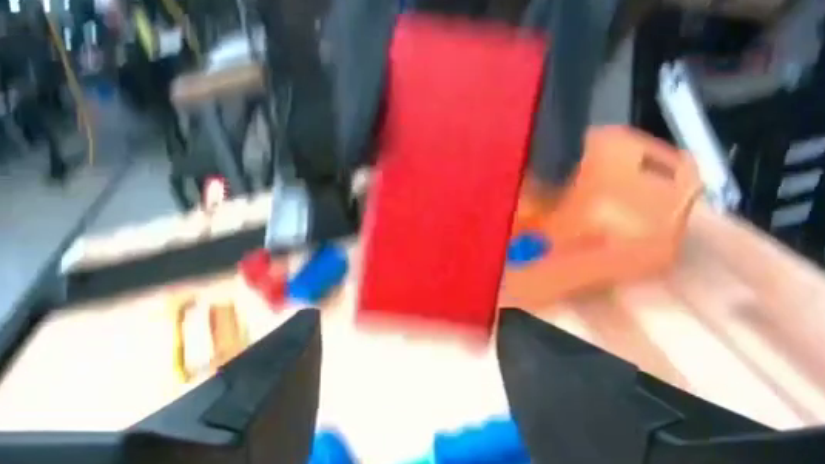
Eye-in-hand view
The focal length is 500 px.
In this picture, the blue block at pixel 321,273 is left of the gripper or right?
left
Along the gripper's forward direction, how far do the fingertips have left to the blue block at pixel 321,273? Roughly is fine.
approximately 0.36 m
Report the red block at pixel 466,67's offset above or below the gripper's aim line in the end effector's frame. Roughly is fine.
up by 0.06 m
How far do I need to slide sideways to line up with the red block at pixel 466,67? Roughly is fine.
right by 0.01 m
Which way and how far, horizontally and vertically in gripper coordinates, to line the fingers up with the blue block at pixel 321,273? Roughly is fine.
left by 0.05 m / down by 0.14 m
